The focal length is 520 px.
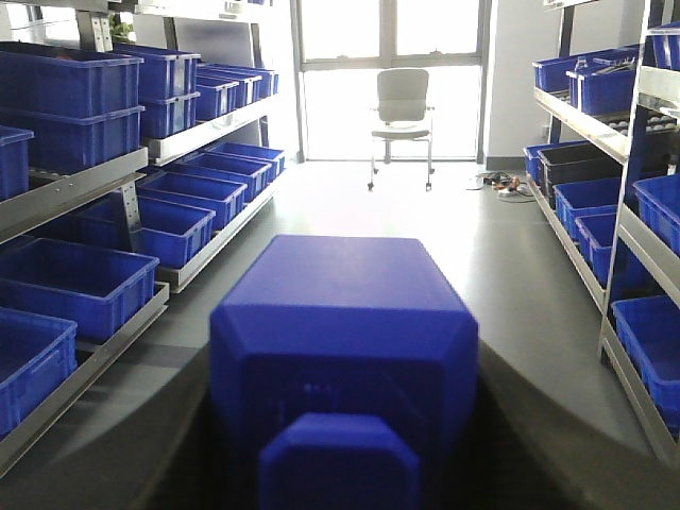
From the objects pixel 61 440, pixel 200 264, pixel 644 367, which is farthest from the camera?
pixel 200 264

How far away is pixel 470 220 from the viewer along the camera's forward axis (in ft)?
10.951

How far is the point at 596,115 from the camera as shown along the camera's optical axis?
2116 millimetres

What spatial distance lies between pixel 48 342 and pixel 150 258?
49.4cm

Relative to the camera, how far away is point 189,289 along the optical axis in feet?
8.139

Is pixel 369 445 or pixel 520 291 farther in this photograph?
pixel 520 291

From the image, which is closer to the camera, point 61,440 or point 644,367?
point 644,367

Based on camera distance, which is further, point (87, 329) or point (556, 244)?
point (556, 244)

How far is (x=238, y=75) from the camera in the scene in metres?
3.014

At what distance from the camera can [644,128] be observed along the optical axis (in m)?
1.570

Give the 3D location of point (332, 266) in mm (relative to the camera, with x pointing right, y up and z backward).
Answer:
(-1, -6, -105)

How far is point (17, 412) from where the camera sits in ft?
4.279

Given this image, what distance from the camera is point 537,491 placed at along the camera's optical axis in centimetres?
6.7

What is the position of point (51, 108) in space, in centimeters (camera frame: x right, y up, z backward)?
(-81.6, 36.6, -150.5)

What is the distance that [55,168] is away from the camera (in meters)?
1.549

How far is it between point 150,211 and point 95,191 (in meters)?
0.897

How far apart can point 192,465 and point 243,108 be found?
116.84 inches

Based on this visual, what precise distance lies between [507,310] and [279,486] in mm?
2292

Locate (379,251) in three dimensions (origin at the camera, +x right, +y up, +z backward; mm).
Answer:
(9, -3, -114)

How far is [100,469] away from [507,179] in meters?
4.306

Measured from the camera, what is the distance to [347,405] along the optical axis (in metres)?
0.080

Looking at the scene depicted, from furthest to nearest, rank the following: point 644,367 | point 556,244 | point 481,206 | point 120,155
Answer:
point 481,206 > point 556,244 > point 120,155 > point 644,367

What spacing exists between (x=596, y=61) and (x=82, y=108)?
86.76 inches
